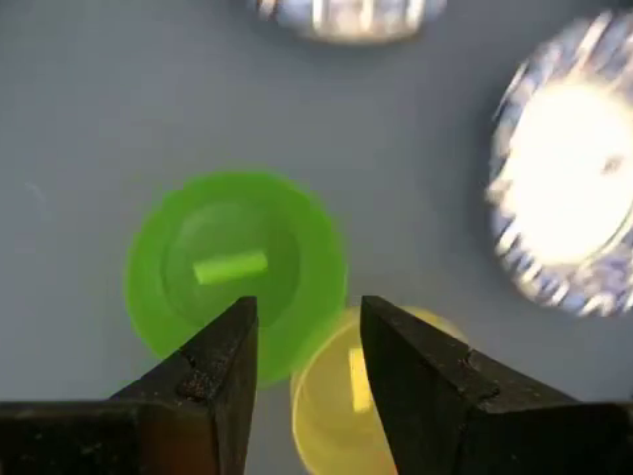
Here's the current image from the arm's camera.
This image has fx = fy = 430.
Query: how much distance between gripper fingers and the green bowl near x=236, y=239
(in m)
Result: The gap is 0.170 m.
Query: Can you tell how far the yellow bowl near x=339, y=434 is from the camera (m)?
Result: Estimated at 0.303 m.
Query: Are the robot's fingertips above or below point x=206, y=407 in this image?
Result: In the image, the robot's fingertips are above point x=206, y=407.
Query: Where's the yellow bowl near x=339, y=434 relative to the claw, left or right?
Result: Pretty sure it's right.
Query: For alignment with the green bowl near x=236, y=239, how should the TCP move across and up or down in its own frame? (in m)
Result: Move 0.033 m left and 0.037 m down.
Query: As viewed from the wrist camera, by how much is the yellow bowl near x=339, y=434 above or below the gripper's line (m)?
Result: Just 0.178 m down.
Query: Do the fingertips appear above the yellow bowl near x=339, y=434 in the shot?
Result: Yes.
